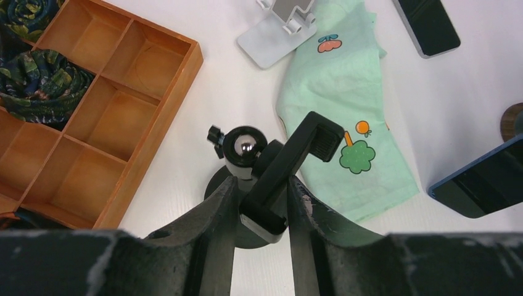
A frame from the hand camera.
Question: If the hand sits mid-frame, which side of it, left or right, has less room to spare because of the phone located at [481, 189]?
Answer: Right

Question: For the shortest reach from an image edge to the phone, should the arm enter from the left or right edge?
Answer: Right

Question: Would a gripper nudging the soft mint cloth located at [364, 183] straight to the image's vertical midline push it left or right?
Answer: Left

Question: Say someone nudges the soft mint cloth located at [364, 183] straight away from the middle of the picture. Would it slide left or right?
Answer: Right

